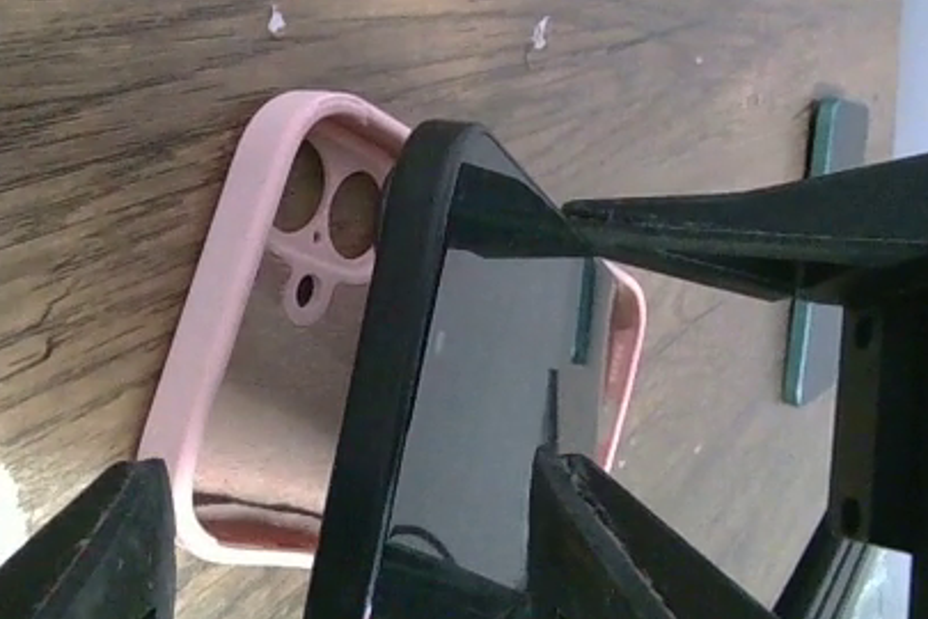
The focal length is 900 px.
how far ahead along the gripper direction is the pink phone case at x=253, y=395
49mm

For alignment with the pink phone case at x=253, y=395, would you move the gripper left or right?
left

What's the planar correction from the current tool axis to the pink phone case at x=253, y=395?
left: 16mm; down: 23mm

